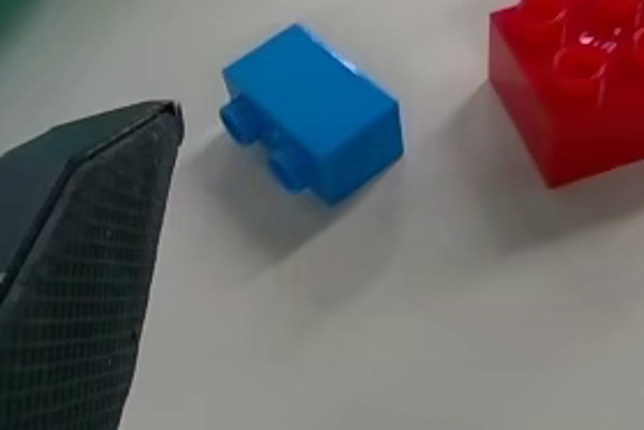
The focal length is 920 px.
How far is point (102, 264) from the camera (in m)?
0.078
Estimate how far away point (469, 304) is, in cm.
15.9
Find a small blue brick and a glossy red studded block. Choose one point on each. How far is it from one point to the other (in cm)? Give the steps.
Small blue brick: pixel (324, 123), depth ≈ 17.2 cm
Glossy red studded block: pixel (601, 89), depth ≈ 16.5 cm
Gap in the image plane ≈ 5.1 cm
Depth gap = 17.2 − 16.5 = 0.7 cm
Total distance = √(gap in the image plane² + depth gap²) = √(5.1² + 0.7²) = 5.1 cm
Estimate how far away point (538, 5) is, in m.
0.179
